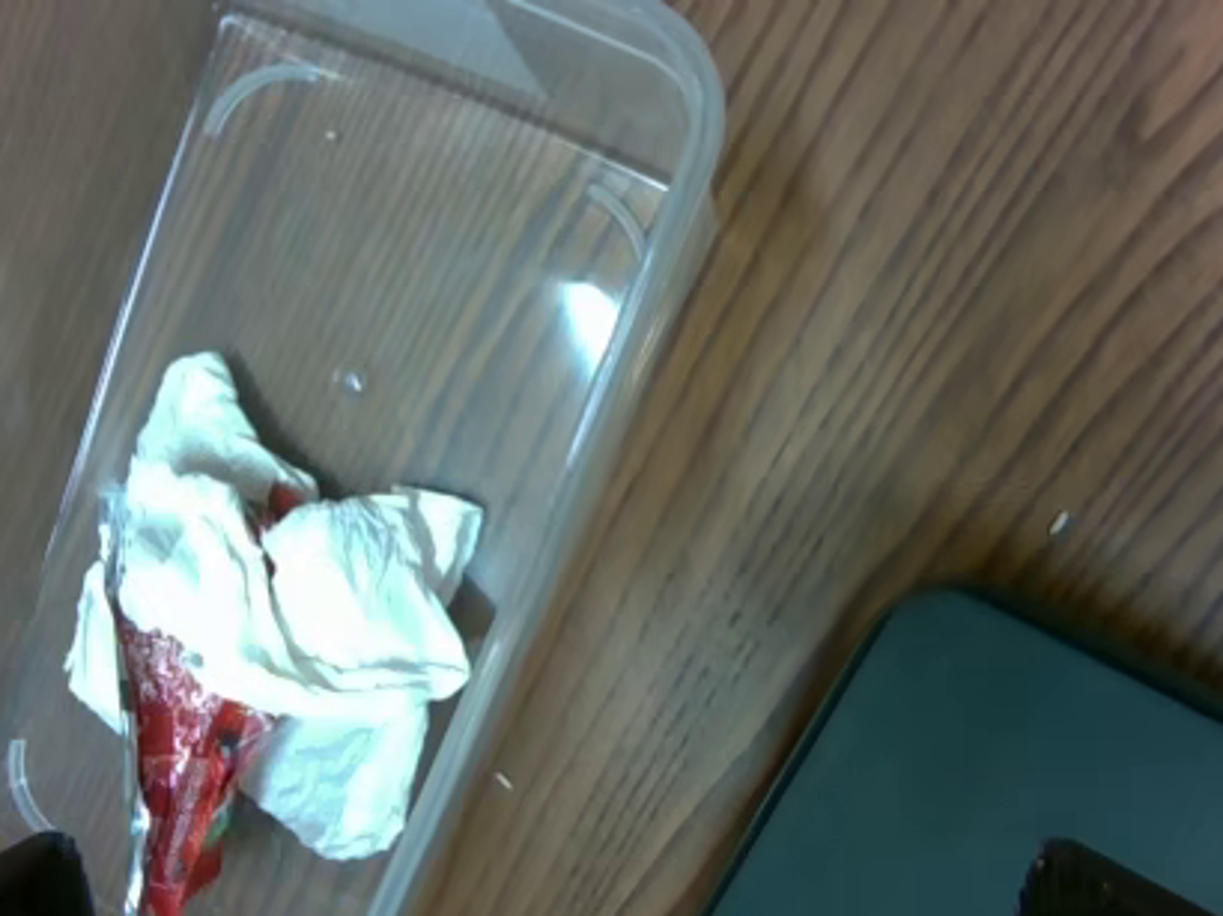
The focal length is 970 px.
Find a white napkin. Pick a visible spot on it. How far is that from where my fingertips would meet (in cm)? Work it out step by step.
Where the fingertips would meet: at (547, 888), depth: about 9.5 cm
White napkin: at (323, 642), depth: about 26.0 cm
Ahead = object depth - fingertip depth = 26.0 - 9.5 = 16.5 cm
Right of the fingertips: about -6.0 cm
Down from the fingertips: about -0.5 cm
Total distance = sqrt(ahead^2 + right^2 + down^2) = sqrt(16.5^2 + (-6.0)^2 + (-0.5)^2) = 17.6 cm
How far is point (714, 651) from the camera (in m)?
0.268
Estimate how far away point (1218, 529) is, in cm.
23.0
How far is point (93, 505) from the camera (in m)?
0.320
